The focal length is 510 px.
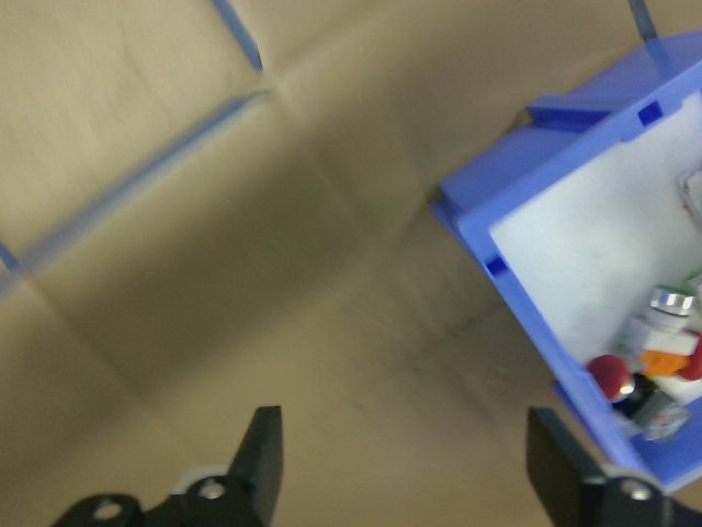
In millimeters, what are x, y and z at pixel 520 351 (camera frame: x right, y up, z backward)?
(142, -76, -436)

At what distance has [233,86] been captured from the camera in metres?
0.360

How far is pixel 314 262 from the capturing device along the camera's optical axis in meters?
0.404

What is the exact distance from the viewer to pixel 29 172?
372mm

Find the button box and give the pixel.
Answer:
[517,210]

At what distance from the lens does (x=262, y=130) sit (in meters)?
0.370

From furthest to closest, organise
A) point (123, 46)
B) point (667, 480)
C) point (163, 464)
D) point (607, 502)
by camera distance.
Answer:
point (163, 464)
point (667, 480)
point (123, 46)
point (607, 502)

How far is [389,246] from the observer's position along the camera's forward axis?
40.3 centimetres

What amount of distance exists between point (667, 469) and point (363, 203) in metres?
0.315

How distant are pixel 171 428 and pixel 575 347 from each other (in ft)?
1.159

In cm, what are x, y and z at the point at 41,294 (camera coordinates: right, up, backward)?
(-24.9, -2.4, -40.1)

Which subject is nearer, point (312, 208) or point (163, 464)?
point (312, 208)

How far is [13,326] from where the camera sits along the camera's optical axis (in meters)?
0.408

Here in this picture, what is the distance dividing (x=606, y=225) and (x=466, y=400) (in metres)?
0.186

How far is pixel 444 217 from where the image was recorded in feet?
1.230

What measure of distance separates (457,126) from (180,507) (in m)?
0.330

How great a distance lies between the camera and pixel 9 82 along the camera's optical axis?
1.155 feet

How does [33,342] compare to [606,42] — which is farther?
[33,342]
